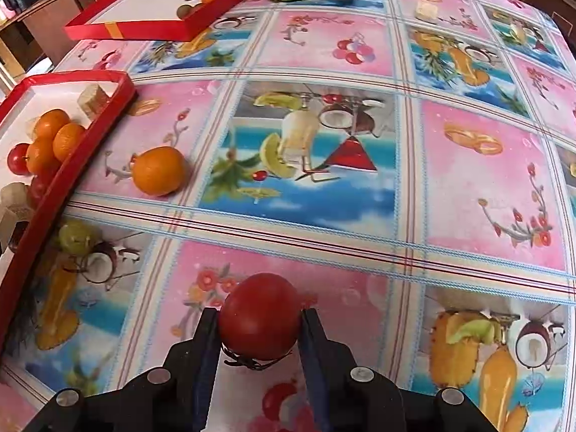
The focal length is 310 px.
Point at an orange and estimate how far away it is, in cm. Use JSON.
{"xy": [161, 169], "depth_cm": 18.2}
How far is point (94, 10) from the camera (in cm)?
36.4
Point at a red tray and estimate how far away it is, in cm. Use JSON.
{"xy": [7, 294], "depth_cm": 17.0}
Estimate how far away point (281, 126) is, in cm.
21.6
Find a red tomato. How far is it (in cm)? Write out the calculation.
Position in the image: (258, 317)
Endpoints: (223, 306), (299, 324)
Size in pixels = sqrt((299 - 223)^2 + (324 - 306)^2) = 78 px
Real size: about 2.8 cm
Distance = focal length * real size / size in pixels = 310 * 2.8 / 78 = 11.1 cm
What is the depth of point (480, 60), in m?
0.227
